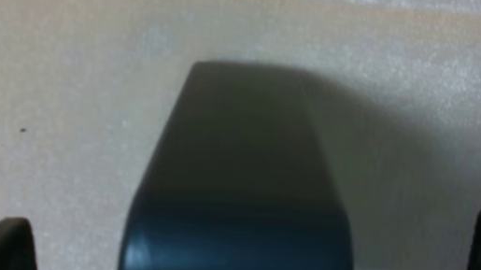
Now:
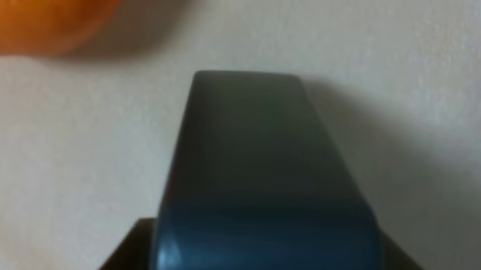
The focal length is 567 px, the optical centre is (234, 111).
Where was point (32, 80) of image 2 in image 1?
out of view
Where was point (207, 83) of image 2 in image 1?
moved
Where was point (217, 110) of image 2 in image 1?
moved
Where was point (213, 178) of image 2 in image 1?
on the gripper
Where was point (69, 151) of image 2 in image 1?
out of view
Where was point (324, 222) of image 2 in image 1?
on the gripper
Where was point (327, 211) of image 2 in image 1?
on the gripper
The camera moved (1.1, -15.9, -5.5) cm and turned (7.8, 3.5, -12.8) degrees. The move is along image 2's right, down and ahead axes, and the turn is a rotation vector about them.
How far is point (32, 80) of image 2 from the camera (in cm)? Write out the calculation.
Same point in image 1: out of view, so can't triangulate
Estimated depth ≈ 19.7 cm
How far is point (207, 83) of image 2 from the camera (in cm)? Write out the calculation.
Same point in image 1: it moved, so can't triangulate
Estimated depth ≈ 15.9 cm
